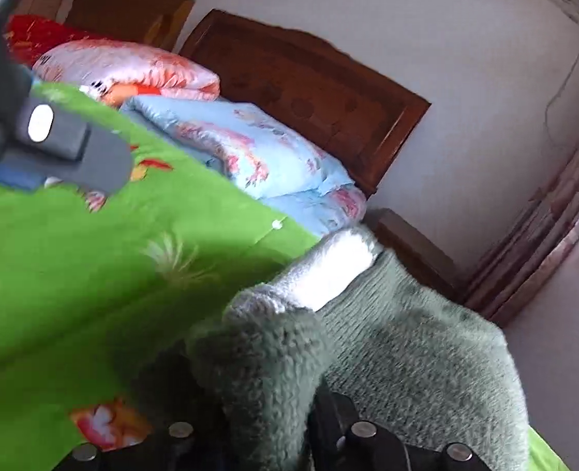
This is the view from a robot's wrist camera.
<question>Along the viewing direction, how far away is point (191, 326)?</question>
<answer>168 millimetres</answer>
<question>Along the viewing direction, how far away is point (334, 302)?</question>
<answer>163 millimetres</answer>
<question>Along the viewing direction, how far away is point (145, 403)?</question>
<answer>111 millimetres</answer>
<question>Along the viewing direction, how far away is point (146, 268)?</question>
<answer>186 millimetres</answer>
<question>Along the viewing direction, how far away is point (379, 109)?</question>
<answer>1498 millimetres</answer>
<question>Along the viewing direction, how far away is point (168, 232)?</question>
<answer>220 millimetres</answer>
